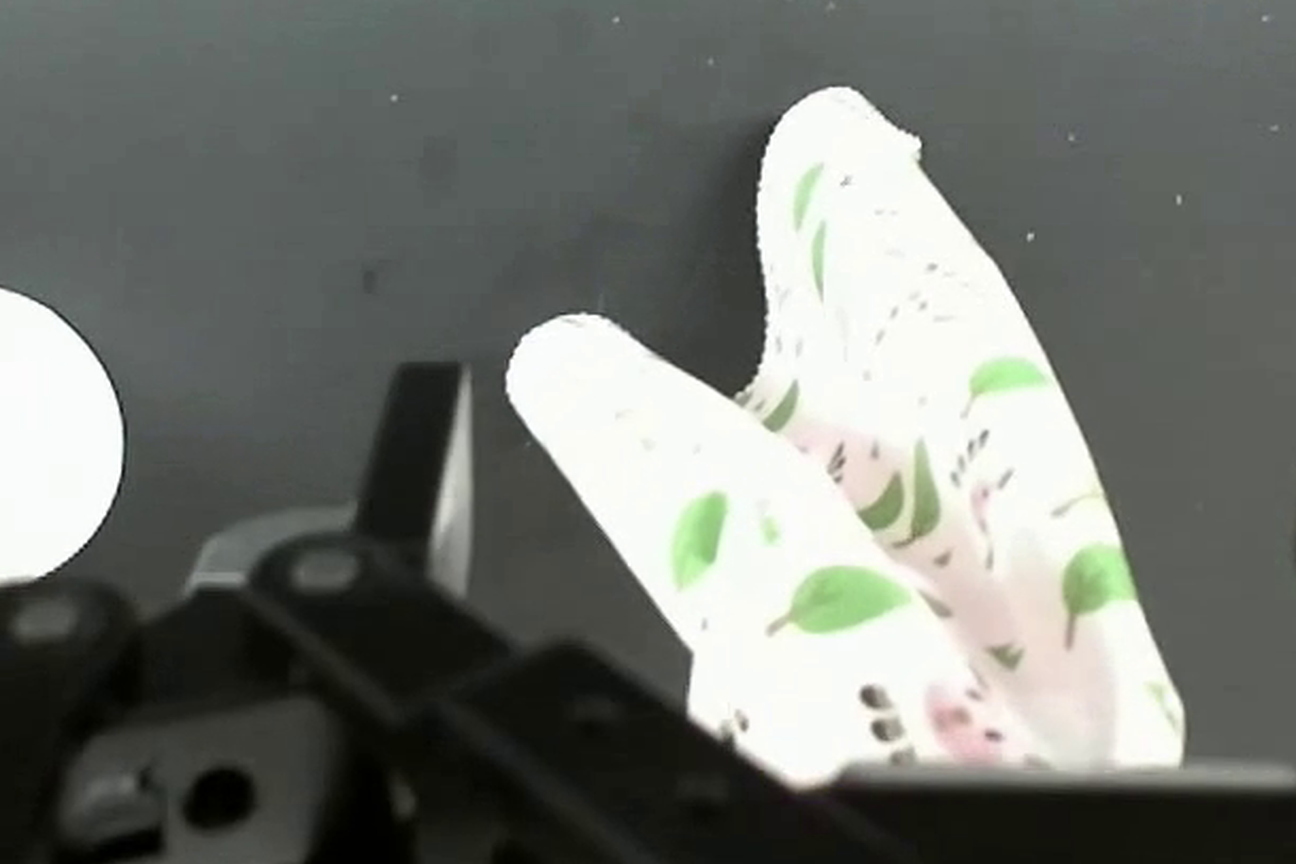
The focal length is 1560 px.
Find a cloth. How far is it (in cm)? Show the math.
Position in the image: (939, 501)
Opposite edges: (667, 616), (1061, 391)
Size in the image = √((1061 − 667)² + (616 − 391)²) = 454 px
True size ≈ 7.8 cm
Distance = focal length × true size ÷ size in the image = 1560 × 7.8 ÷ 454 = 26.8 cm
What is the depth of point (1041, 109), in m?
0.453
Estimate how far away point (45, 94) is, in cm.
42.7
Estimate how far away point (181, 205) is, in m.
0.436
